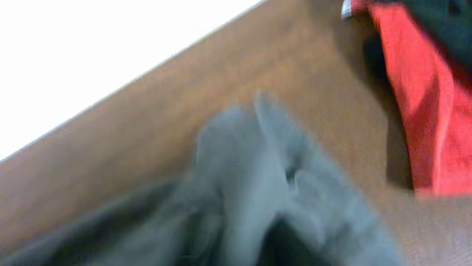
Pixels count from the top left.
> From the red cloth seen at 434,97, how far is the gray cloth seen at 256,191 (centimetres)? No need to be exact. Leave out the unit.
16
